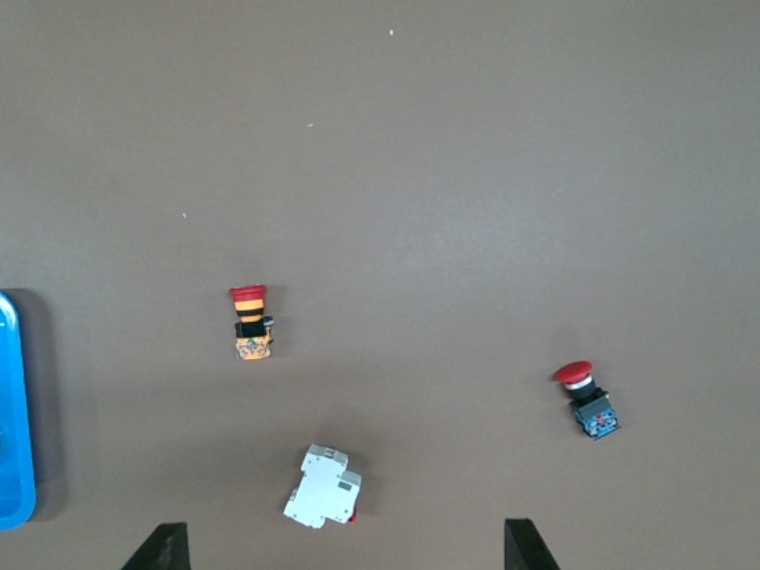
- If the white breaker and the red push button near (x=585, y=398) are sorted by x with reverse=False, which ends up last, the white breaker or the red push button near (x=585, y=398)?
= the red push button
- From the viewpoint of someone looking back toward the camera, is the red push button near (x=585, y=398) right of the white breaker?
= no
